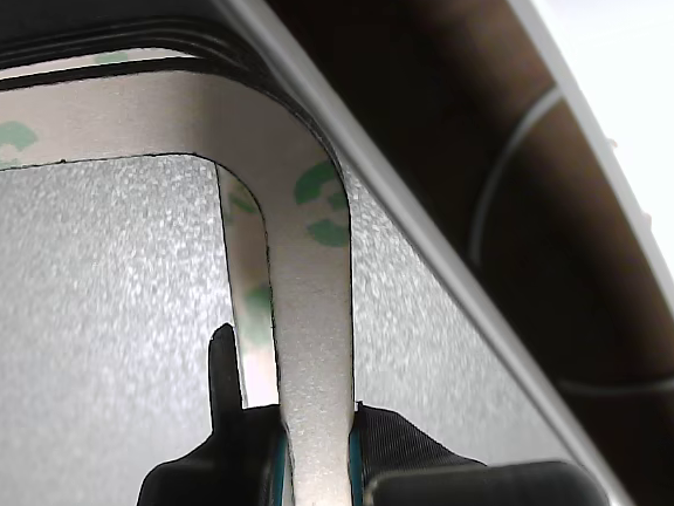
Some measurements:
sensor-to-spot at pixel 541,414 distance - 19.9 cm.
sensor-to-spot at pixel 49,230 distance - 15.8 cm.
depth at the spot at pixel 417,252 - 17.3 cm.
